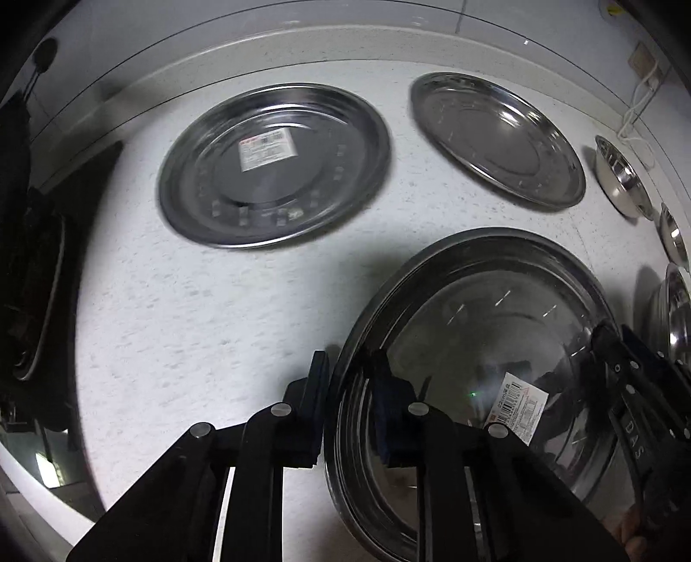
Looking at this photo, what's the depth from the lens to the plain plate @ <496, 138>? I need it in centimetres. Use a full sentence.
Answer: The plain plate @ <496, 138> appears at a camera distance of 22.4 centimetres.
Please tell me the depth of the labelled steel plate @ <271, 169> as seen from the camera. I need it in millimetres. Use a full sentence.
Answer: In this image, the depth of the labelled steel plate @ <271, 169> is roughly 199 millimetres.
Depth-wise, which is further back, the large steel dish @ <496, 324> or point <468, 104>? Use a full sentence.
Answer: Comparing how far the large steel dish @ <496, 324> and point <468, 104> are from the camera, the farther is point <468, 104>.
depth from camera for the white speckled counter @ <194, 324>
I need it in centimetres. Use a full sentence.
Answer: From the viewpoint of this photo, the white speckled counter @ <194, 324> is 16.3 centimetres away.
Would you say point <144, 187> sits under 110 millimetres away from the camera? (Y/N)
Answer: N
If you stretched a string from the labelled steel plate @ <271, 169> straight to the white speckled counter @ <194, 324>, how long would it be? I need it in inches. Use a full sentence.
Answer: From the labelled steel plate @ <271, 169> to the white speckled counter @ <194, 324> it is 5.4 inches.
